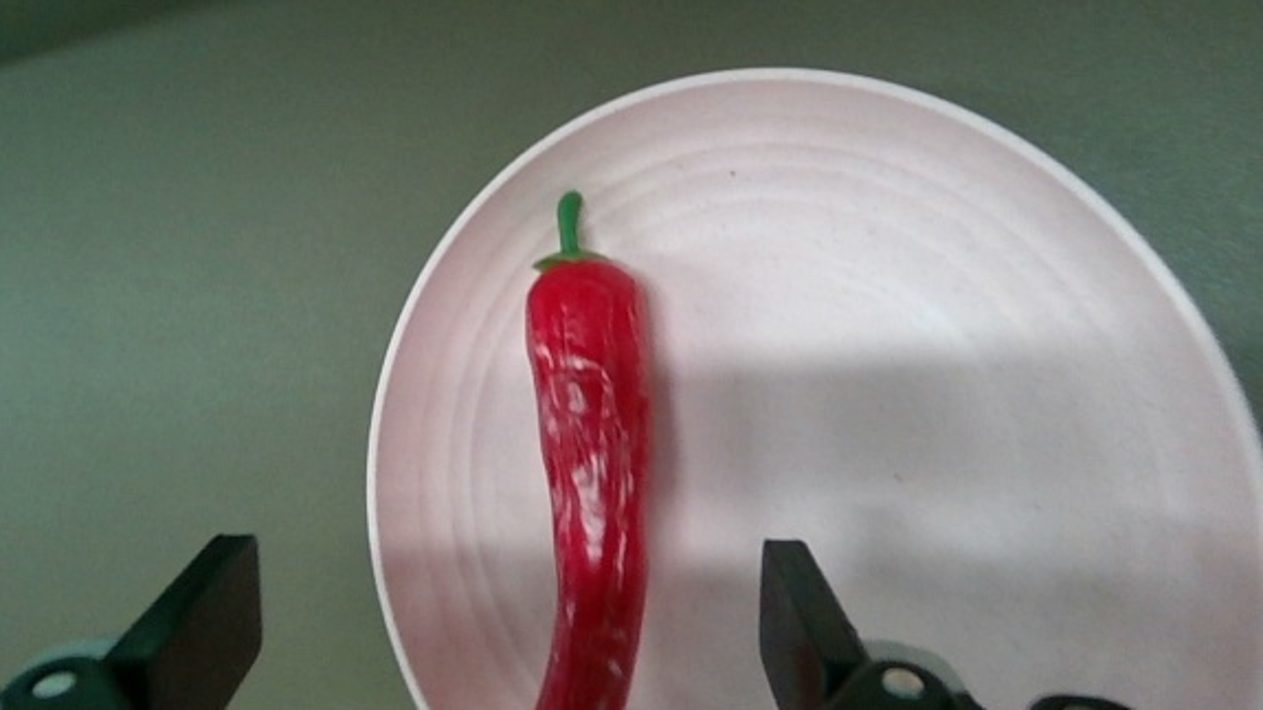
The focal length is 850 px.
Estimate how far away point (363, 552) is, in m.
0.259
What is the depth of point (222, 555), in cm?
13.9
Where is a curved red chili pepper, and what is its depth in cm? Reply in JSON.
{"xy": [594, 467], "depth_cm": 20.1}
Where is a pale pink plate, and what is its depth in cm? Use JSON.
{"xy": [912, 359], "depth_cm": 19.5}
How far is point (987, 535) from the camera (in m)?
0.185
